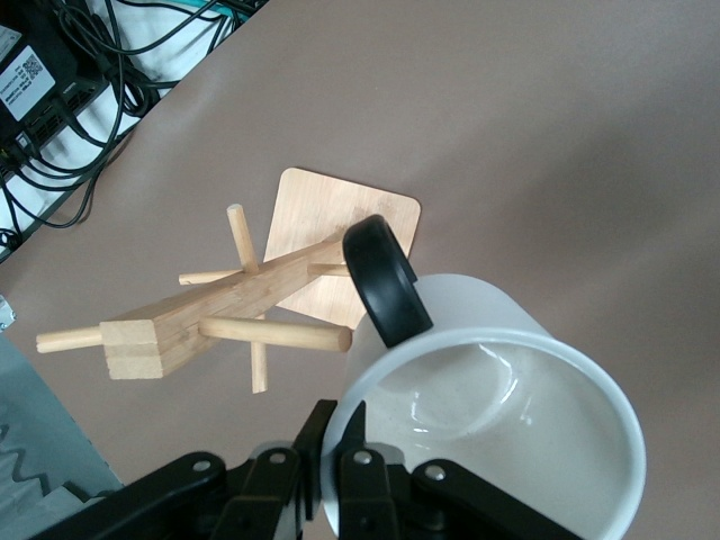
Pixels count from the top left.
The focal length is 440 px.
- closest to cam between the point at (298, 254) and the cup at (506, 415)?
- the cup at (506, 415)
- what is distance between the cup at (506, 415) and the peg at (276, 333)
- approx. 10.7 cm
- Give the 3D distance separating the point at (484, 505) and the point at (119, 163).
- approx. 56.9 cm
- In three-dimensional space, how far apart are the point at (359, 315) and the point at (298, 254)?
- approx. 14.8 cm
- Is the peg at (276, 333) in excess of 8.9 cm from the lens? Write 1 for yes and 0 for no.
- 1
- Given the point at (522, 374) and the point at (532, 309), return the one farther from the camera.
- the point at (532, 309)
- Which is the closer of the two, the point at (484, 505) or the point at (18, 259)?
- the point at (484, 505)
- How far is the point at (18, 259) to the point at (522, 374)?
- approx. 65.9 cm
